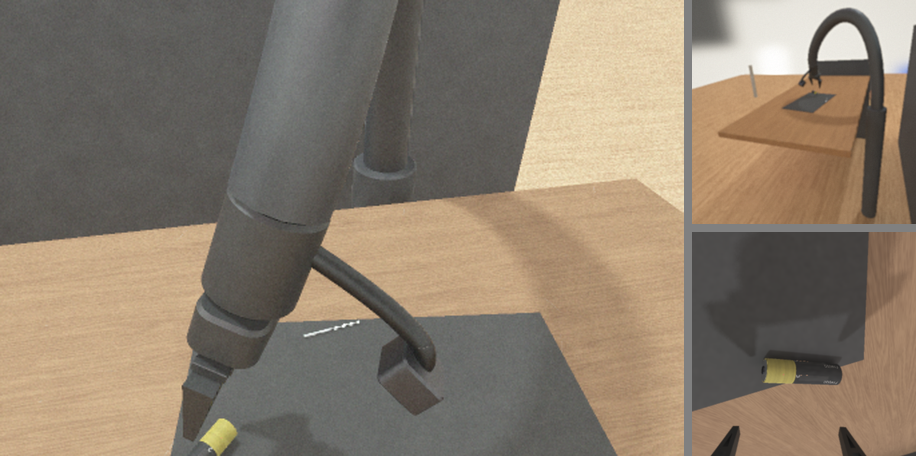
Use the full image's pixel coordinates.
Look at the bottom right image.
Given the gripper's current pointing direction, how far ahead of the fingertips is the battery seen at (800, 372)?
0.038 m
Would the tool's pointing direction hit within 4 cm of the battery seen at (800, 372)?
yep
